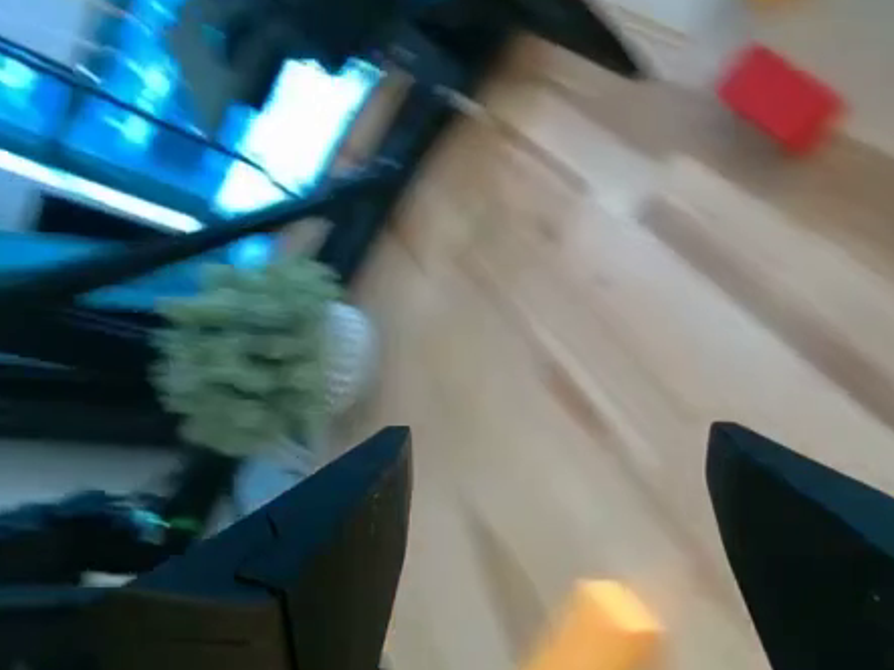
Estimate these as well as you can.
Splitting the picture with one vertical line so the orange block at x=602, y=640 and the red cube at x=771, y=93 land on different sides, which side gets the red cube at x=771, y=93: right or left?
right
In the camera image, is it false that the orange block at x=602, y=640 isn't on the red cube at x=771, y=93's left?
yes
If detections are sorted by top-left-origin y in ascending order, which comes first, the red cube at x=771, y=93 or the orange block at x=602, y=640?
the red cube
